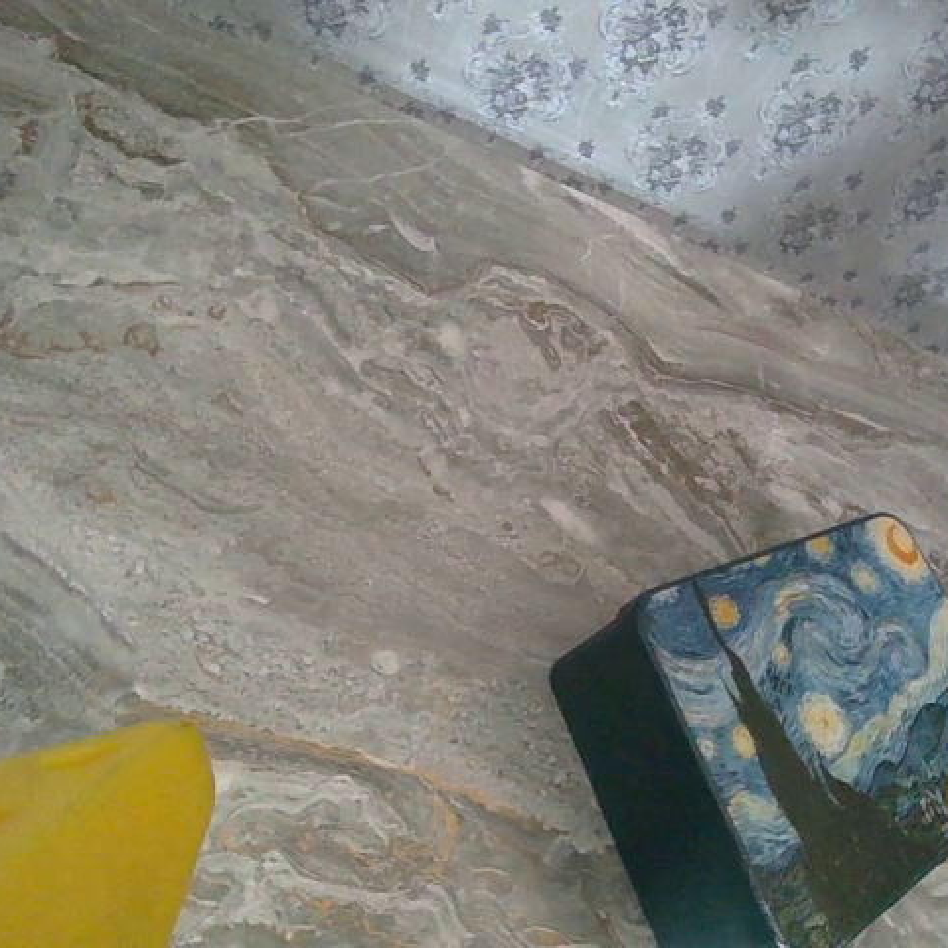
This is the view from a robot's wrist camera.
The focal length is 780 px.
What is the fingertip distance to the dark block at (x=767, y=711), in inches?
7.9in, roughly.
